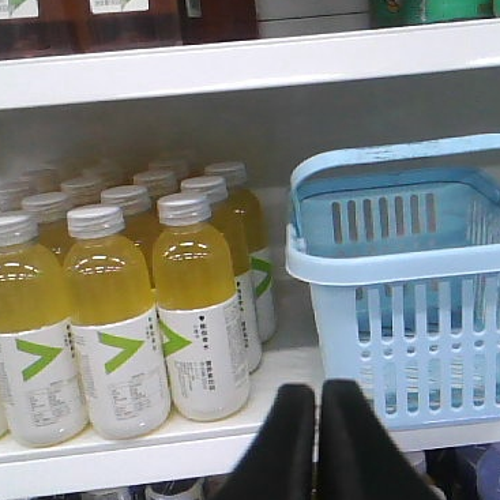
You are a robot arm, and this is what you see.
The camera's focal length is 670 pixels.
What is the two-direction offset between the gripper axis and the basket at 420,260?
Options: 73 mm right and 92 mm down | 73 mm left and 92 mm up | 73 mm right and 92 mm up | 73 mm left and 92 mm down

73 mm right and 92 mm down

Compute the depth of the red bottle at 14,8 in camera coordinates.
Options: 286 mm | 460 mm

460 mm

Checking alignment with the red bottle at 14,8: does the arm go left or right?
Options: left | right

left

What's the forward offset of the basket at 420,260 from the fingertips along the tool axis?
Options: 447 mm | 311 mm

311 mm

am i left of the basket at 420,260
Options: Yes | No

Yes

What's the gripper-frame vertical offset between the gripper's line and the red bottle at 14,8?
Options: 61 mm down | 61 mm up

61 mm up

